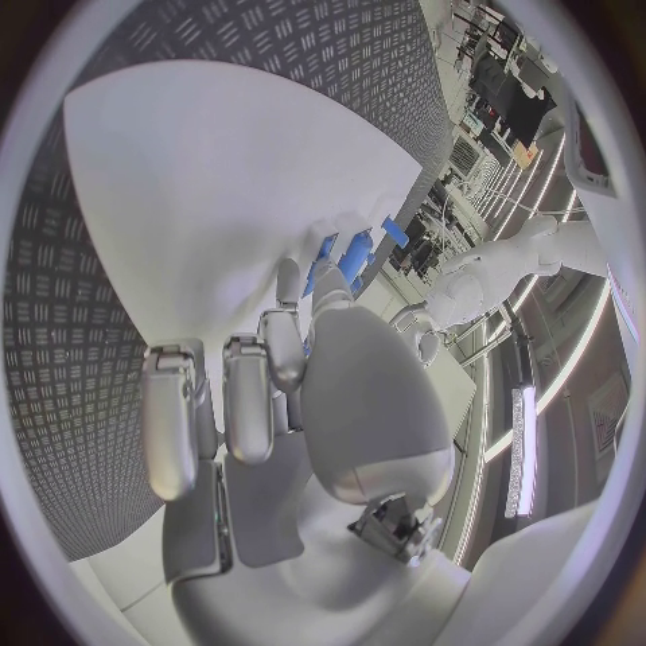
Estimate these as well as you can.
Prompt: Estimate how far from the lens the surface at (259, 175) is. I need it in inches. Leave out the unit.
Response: 2.6

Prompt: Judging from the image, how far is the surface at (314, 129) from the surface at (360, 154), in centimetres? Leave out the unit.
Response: 5.4

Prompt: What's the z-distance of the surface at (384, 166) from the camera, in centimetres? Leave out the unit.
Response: 14.3

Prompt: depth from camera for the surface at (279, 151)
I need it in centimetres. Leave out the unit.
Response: 6.5

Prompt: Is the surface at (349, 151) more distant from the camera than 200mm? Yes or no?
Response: no

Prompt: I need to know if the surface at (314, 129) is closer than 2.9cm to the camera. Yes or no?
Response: no

